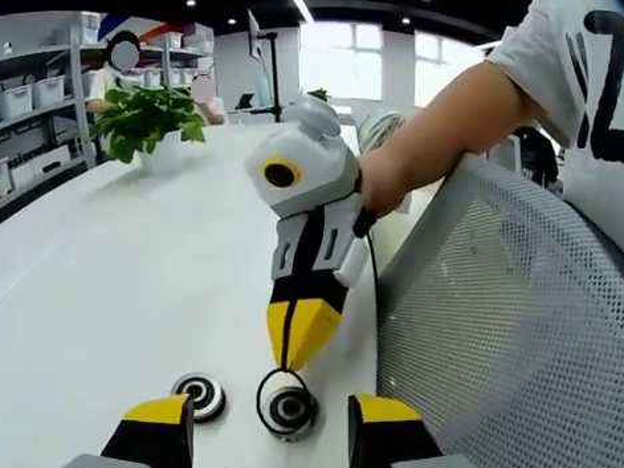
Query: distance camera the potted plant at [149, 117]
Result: 25.9 inches from the camera.
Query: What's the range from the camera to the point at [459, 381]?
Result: Depth: 7.1 inches.
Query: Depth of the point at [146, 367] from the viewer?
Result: It's about 8.2 inches away.
